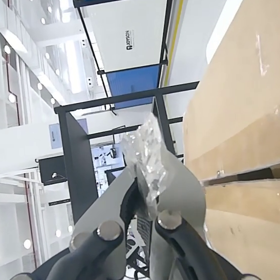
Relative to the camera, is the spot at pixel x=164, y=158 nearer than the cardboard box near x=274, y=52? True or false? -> True.
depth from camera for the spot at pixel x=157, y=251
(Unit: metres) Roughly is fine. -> About 0.09 m.
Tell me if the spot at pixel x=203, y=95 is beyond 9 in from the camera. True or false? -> True.
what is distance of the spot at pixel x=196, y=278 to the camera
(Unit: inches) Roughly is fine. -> About 3 in.
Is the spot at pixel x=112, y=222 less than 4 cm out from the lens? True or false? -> False.
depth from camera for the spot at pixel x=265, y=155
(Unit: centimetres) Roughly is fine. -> About 14 cm.
